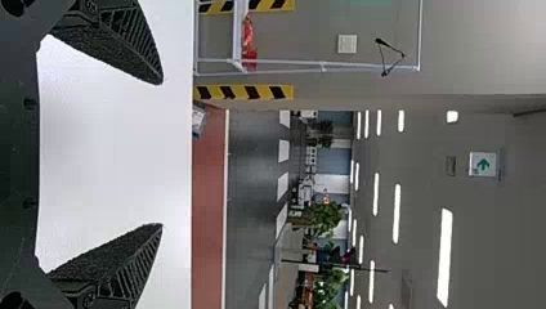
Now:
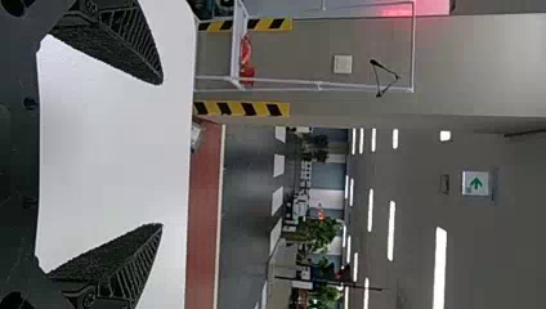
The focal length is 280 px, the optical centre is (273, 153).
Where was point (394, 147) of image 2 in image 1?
[400, 130]
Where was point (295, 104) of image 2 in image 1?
[299, 87]
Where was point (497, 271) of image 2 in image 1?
[503, 251]
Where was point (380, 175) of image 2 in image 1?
[385, 159]
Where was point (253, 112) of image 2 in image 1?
[256, 95]
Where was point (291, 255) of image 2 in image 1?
[297, 239]
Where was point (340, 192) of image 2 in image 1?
[345, 177]
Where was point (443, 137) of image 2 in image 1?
[450, 118]
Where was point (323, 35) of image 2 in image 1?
[327, 14]
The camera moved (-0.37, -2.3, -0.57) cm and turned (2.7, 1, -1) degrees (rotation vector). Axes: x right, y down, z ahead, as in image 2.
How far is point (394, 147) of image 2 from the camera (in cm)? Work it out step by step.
In image 1: (400, 130)
Lens distortion: small
Without the rotation = (400, 130) rotated by (-2.7, -1, 1) degrees = (394, 146)
Disparity in y = 146 - 147 = -1 px, too small to triangulate
Depth by eye ≈ 601.8 cm
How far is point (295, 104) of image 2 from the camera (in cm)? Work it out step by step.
In image 1: (299, 87)
Lens distortion: small
Without the rotation = (299, 87) rotated by (-2.7, -1, 1) degrees = (295, 101)
Disparity in y = 101 - 104 = -3 px, too small to triangulate
Depth by eye ≈ 199.3 cm
